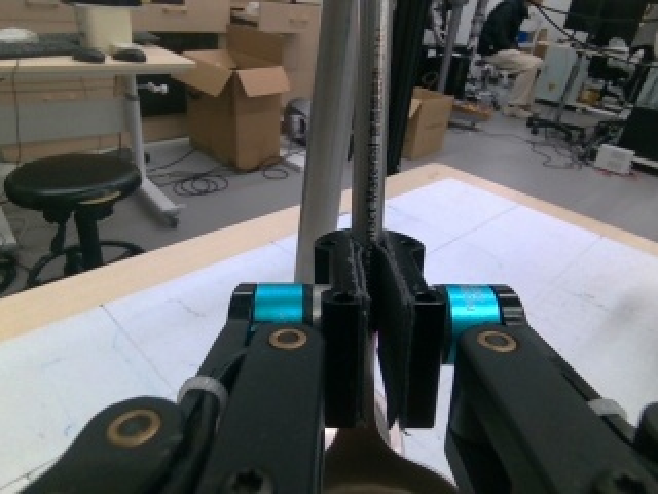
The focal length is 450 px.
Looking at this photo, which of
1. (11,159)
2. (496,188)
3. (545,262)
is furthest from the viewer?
(11,159)

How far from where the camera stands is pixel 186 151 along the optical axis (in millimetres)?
2635

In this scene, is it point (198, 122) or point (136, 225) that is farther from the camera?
point (198, 122)

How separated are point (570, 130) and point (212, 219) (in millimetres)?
3410

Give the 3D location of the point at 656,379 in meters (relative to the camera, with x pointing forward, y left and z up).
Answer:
(0.397, -0.290, -0.117)

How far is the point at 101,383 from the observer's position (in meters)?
0.32

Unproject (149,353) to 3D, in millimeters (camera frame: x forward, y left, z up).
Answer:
(354, 144, -85)

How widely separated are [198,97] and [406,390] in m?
2.63

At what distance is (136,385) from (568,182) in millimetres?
3251

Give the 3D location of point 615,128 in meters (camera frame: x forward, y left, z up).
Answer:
(3.745, -2.394, 0.989)

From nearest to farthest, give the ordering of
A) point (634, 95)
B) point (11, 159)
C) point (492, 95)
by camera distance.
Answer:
1. point (11, 159)
2. point (634, 95)
3. point (492, 95)

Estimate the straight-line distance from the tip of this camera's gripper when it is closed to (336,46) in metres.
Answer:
0.11

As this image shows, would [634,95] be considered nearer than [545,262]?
No

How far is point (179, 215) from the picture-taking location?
6.346ft

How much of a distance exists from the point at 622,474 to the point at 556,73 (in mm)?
5028

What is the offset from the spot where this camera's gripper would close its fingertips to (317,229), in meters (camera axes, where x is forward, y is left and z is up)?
(0.105, 0.013, 0.016)

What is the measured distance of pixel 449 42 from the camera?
12.958 feet

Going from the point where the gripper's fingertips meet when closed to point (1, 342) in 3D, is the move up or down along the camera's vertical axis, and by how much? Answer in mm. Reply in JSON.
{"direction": "down", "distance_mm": 68}

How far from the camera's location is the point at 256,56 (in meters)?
2.52

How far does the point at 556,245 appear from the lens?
2.001 feet

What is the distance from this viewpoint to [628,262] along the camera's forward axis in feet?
1.95

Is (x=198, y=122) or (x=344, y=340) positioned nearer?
(x=344, y=340)

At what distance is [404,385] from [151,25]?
9.109ft

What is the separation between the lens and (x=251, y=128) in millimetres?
2366

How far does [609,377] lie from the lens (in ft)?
1.28

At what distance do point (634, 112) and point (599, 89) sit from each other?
95.8cm

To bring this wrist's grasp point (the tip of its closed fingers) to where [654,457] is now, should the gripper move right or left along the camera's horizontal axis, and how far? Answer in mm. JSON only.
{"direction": "right", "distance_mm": 29}
